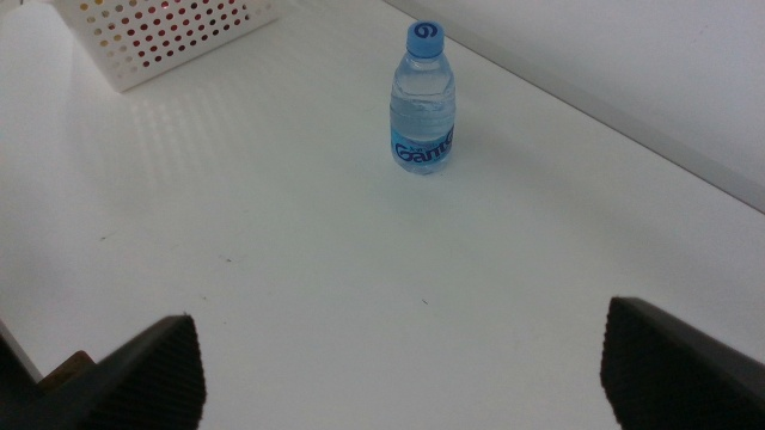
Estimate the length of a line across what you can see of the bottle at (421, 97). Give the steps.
Physical size ~ 6.0 cm
Edge pixels: (391, 97), (454, 97)
Size in pixels = 454 - 391 = 63 px
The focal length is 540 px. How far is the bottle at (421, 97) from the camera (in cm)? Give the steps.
Depth = focal length * physical size / size in pixels = 540 * 6.0 / 63 = 51.4 cm
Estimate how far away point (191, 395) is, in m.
0.116
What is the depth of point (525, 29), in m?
0.670
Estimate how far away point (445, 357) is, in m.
0.471
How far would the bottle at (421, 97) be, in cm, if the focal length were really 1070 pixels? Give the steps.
Depth = focal length * physical size / size in pixels = 1070 * 6.0 / 63 = 101.9 cm
